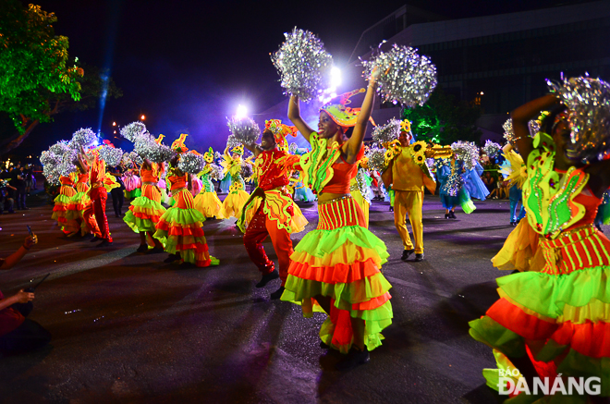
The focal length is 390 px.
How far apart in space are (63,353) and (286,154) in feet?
10.7

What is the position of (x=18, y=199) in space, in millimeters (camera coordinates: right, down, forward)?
(-13719, -133, 18812)

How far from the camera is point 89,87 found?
2664cm

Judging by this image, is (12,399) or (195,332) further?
(195,332)

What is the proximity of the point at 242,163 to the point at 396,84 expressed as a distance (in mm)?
8605

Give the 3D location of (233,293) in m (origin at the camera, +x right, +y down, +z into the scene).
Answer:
(-0.98, 1.25, 5.36)

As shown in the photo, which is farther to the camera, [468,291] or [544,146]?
[468,291]

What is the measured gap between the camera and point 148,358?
11.4 feet

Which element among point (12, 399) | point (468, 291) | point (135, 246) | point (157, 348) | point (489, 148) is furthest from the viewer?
point (489, 148)

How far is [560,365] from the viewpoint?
86.0 inches

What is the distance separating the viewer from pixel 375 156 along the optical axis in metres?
7.84

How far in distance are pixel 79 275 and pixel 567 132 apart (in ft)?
22.8

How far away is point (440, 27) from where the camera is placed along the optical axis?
138 ft

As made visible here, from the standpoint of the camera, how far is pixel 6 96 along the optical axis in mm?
11641

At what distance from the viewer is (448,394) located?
9.16ft

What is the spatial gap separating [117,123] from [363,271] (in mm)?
40734

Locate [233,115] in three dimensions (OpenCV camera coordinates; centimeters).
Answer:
(-106, -129, 583)

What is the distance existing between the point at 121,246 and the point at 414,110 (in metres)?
29.5

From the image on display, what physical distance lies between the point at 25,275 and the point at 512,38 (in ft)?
153

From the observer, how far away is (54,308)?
486 centimetres

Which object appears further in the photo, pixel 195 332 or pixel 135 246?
pixel 135 246

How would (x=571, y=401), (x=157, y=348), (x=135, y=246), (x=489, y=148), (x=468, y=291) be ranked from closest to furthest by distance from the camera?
(x=571, y=401) < (x=157, y=348) < (x=468, y=291) < (x=135, y=246) < (x=489, y=148)

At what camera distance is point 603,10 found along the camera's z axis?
36594mm
